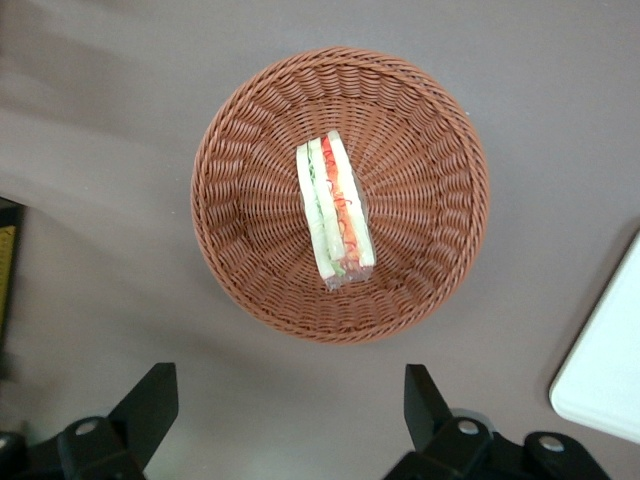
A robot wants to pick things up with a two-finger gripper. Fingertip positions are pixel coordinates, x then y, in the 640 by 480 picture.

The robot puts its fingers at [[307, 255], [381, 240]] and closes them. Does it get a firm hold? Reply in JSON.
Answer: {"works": true}

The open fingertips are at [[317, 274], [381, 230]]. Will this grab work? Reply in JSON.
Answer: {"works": true}

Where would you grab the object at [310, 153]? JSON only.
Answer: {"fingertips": [[290, 214], [378, 198]]}

